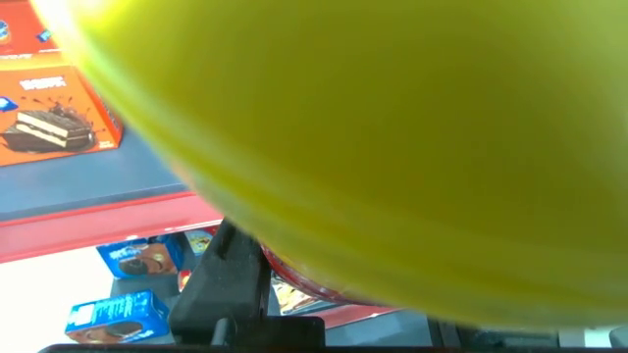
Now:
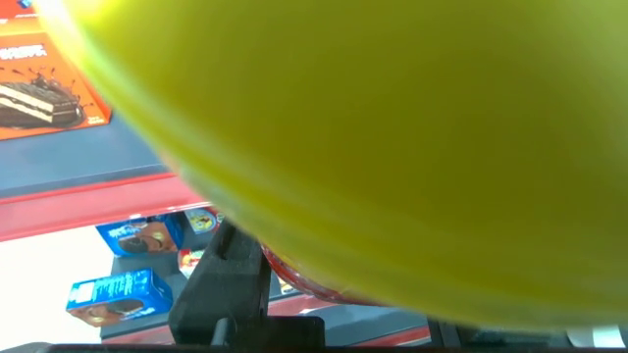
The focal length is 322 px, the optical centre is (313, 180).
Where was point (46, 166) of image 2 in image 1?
[59, 188]
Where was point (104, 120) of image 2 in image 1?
[114, 144]
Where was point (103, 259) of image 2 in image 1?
[103, 281]
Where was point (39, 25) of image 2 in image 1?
[61, 59]
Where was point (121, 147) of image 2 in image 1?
[130, 170]
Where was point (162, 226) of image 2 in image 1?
[162, 248]
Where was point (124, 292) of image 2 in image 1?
[123, 314]
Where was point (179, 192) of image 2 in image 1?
[181, 213]
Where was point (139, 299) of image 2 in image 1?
[139, 321]
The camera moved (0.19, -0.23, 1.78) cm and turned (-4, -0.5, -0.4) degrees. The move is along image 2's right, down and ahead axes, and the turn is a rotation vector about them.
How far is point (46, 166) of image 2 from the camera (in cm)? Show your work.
Same point in image 1: (59, 188)
Lens distortion: small
With the camera's turn undone = (59, 188) rotated by (4, 0.5, 0.4) degrees = (63, 164)
Disparity in x = 63 - 46 = 17 px
Pixels from centre = 63 - 313 = -250 px
Depth = (focal length · move right - pixels from centre · move ahead) / disparity = (322 · 0.19 - (-250) · 1.78) / 17 = (61.18 - (-445)) / 17 = 506.18 / 17 = 29.8 cm
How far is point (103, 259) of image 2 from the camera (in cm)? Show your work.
Same point in image 1: (103, 281)
Lens distortion: small
With the camera's turn undone = (103, 281) rotated by (4, 0.5, 0.4) degrees = (110, 255)
Disparity in x = 110 - 103 = 7 px, too small to triangulate
Estimated depth ≈ 64.0 cm
